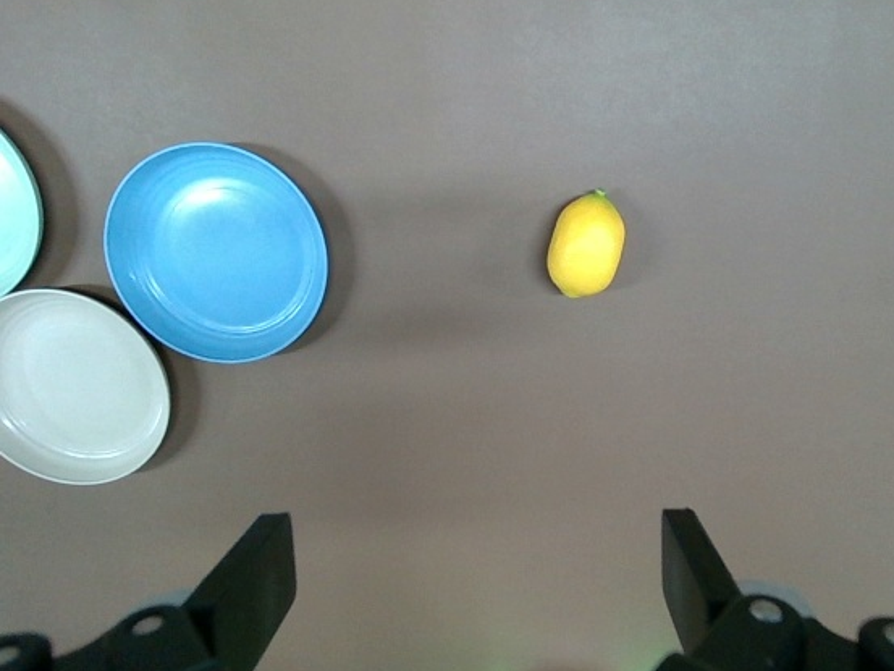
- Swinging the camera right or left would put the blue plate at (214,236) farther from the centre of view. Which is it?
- right
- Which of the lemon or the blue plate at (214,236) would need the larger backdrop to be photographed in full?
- the blue plate
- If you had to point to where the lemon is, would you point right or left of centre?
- right
